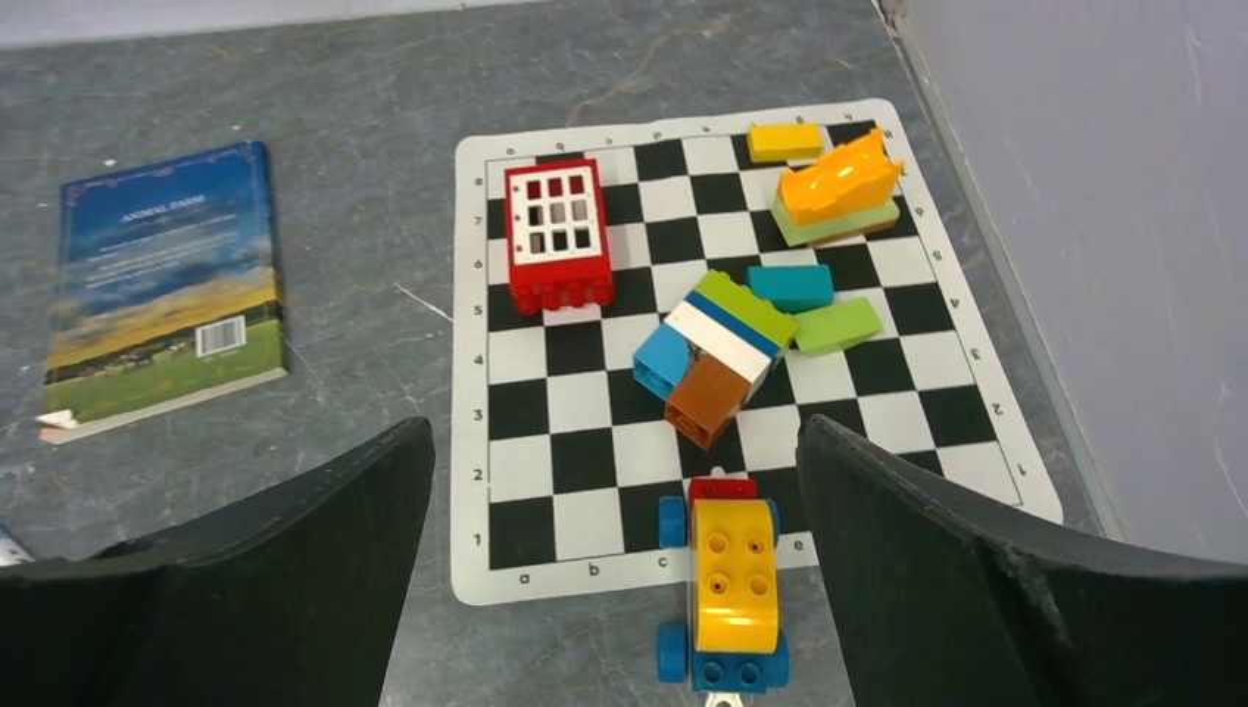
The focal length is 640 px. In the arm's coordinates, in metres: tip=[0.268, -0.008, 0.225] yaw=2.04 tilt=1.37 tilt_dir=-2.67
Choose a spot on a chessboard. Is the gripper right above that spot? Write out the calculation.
Chessboard: pixel (570, 455)
Spot straight below the gripper: (636, 573)
Gap right in the picture ~ -0.038 m
Gap up in the picture ~ 0.066 m
Picture right, in the arm's axes = (cos(yaw), sin(yaw)) = (cos(2.04), sin(2.04)) = (-0.452, 0.892)
Picture up, in the arm's axes = (-sin(yaw), cos(yaw)) = (-0.892, -0.452)
Move = gap right * picture right + gap up * picture up = -0.038 * (-0.452, 0.892) + 0.066 * (-0.892, -0.452) = (-0.042, -0.064) m
Goal = tip + move = (0.268, -0.008) + (-0.042, -0.064) = (0.226, -0.072) m
Distance to move = sqrt((-0.042)**2 + (-0.064)**2) = 0.077 m
Lined up (within 0.02 m)? 0.077 >= 0.02, so no
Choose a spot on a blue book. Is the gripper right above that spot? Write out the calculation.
Blue book: pixel (167, 310)
Spot straight below the gripper: (636, 573)
Gap right in the picture ~ -0.312 m
Gap up in the picture ~ 0.168 m
Picture right, in the arm's axes = (cos(yaw), sin(yaw)) = (cos(2.04), sin(2.04)) = (-0.452, 0.892)
Picture up, in the arm's axes = (-sin(yaw), cos(yaw)) = (-0.892, -0.452)
Move = gap right * picture right + gap up * picture up = -0.312 * (-0.452, 0.892) + 0.168 * (-0.892, -0.452) = (-0.009, -0.354) m
Goal = tip + move = (0.268, -0.008) + (-0.009, -0.354) = (0.259, -0.362) m
Distance to move = sqrt((-0.009)**2 + (-0.354)**2) = 0.354 m
Lined up (within 0.02 m)? 0.354 >= 0.02, so no
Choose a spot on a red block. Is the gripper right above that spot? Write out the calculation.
Red block: pixel (561, 276)
Spot straight below the gripper: (636, 573)
Gap right in the picture ~ -0.043 m
Gap up in the picture ~ 0.170 m
Picture right, in the arm's axes = (cos(yaw), sin(yaw)) = (cos(2.04), sin(2.04)) = (-0.452, 0.892)
Picture up, in the arm's axes = (-sin(yaw), cos(yaw)) = (-0.892, -0.452)
Move = gap right * picture right + gap up * picture up = -0.043 * (-0.452, 0.892) + 0.170 * (-0.892, -0.452) = (-0.132, -0.115) m
Goal = tip + move = (0.268, -0.008) + (-0.132, -0.115) = (0.136, -0.123) m
Distance to move = sqrt((-0.132)**2 + (-0.115)**2) = 0.175 m
Lined up (within 0.02 m)? 0.175 >= 0.02, so no
